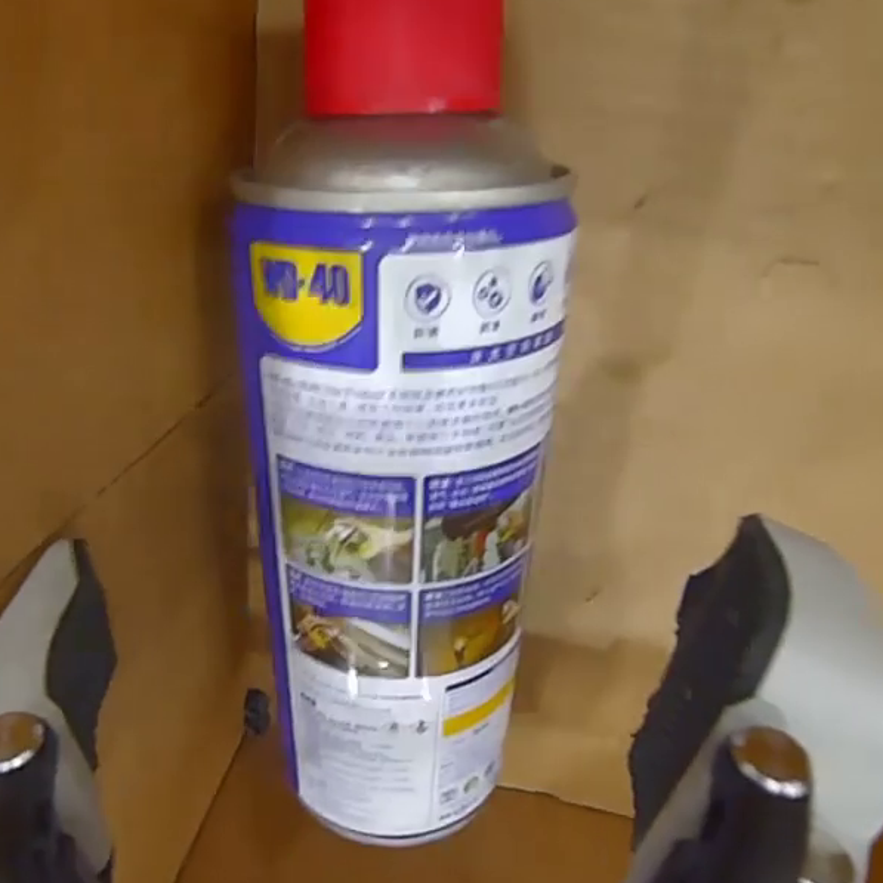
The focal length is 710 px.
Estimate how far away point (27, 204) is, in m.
0.10
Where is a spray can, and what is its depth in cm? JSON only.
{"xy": [403, 234], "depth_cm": 11.5}
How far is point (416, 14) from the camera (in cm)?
11.0
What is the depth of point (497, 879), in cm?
23.5
